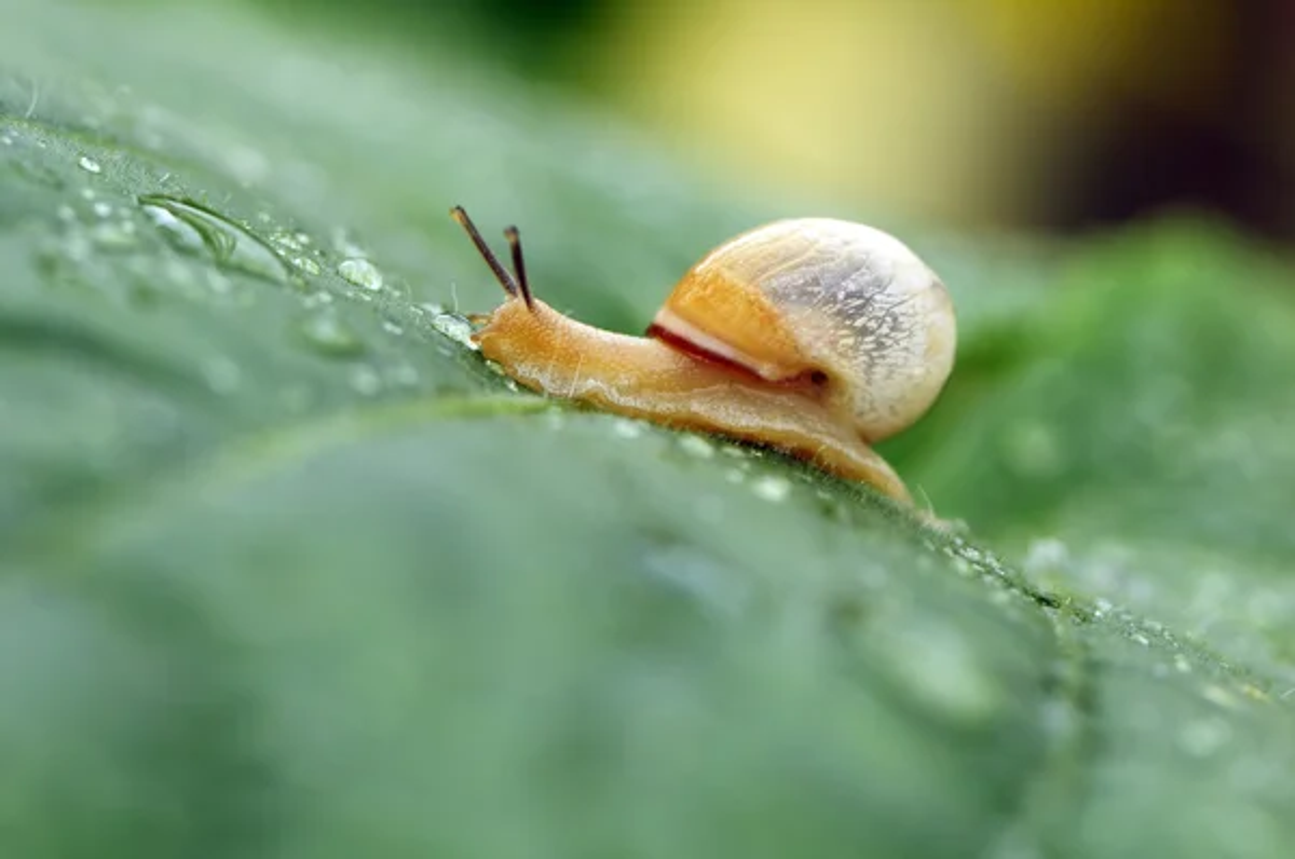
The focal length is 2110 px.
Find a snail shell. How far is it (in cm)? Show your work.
Position in the image: (823, 316)
Edge pixels: (683, 277), (952, 355)
Size in pixels = √((952 − 683)² + (355 − 277)²) = 280 px
Physical size ≈ 1.1 cm
Distance from the camera = focal length × physical size / size in pixels = 2110 × 1.1 / 280 = 8.3 cm
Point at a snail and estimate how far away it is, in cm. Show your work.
Position in the image: (754, 346)
Edge pixels: (473, 333), (952, 350)
Size in pixels = √((952 − 473)² + (350 − 333)²) = 479 px
Physical size ≈ 1.8 cm
Distance from the camera = focal length × physical size / size in pixels = 2110 × 1.8 / 479 = 7.9 cm
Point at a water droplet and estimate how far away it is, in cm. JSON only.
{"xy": [212, 236], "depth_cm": 6.5}
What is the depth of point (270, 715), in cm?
5.2
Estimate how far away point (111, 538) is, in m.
0.053
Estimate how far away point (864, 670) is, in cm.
5.6
